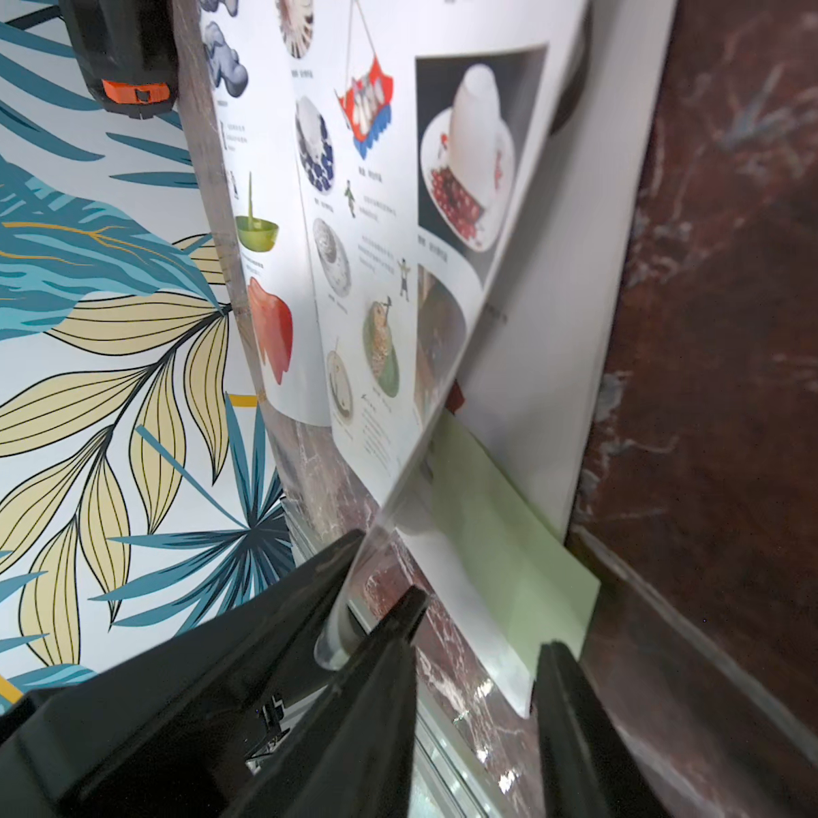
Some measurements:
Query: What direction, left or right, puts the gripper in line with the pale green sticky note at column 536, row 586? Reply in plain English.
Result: Horizontally, the pale green sticky note at column 536, row 586 is offset from the gripper to the right.
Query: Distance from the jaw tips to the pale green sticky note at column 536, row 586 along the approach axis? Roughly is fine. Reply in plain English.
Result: Along the tool axis, the pale green sticky note at column 536, row 586 sits beyond the tool tip by 3 centimetres.
